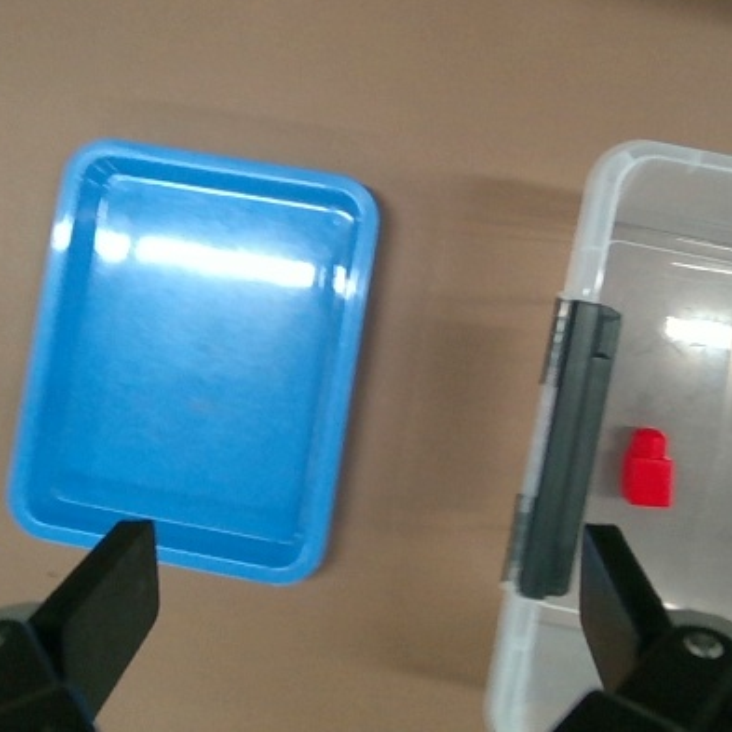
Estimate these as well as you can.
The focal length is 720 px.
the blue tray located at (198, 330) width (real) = 26.4 cm.
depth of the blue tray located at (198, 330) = 60.4 cm.
